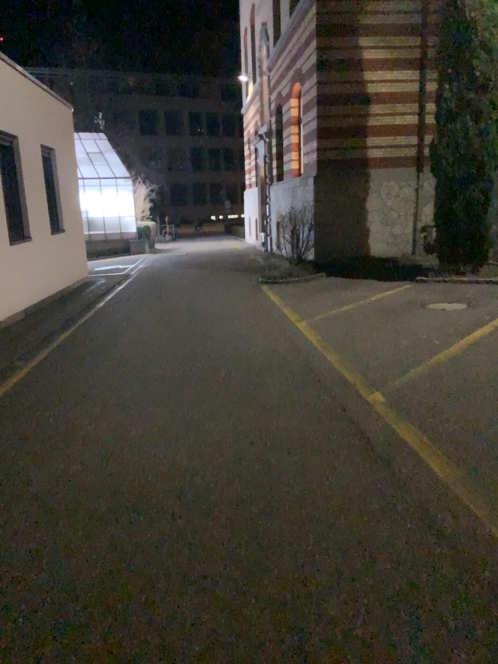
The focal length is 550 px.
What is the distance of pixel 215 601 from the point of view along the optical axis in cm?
218

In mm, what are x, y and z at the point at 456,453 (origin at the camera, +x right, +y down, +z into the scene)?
(1259, 780, 3312)

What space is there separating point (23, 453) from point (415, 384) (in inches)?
121

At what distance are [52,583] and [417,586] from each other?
1527mm

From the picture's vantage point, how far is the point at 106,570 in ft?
7.92

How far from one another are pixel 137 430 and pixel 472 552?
2.42 m

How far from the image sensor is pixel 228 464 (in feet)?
11.1

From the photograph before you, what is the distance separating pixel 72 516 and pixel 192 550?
29.4 inches

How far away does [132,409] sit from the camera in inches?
175

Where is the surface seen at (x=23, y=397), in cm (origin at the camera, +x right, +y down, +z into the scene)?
(-202, 65, 493)

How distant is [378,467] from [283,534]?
884 mm

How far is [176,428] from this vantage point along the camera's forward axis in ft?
13.2

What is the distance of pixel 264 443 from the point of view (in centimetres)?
367

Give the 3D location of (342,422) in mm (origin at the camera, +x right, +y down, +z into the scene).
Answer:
(677, 703, 3930)

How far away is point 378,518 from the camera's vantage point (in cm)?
269

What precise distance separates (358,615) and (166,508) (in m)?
1.20

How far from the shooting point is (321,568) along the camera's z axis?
2.35 meters

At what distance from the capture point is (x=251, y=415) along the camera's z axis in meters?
4.20
